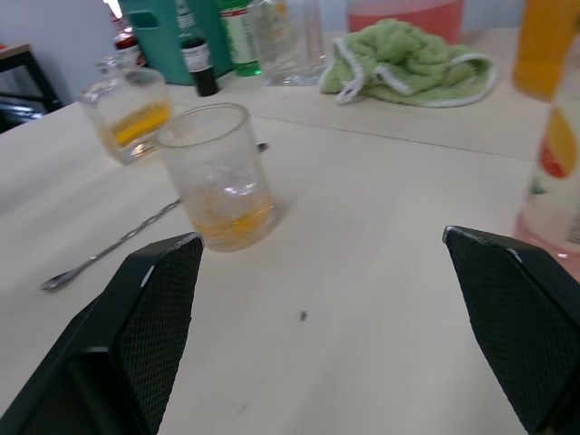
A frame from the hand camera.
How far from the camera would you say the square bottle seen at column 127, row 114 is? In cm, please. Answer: About 41.7 cm.
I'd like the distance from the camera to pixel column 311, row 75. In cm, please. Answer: Depth: 53.9 cm.
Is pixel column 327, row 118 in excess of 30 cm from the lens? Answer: Yes
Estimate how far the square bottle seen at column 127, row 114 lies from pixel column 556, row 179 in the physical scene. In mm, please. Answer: My estimate is 418 mm.
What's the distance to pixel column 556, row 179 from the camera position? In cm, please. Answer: 18.3 cm.
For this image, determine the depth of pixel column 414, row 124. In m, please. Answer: Its depth is about 0.382 m.
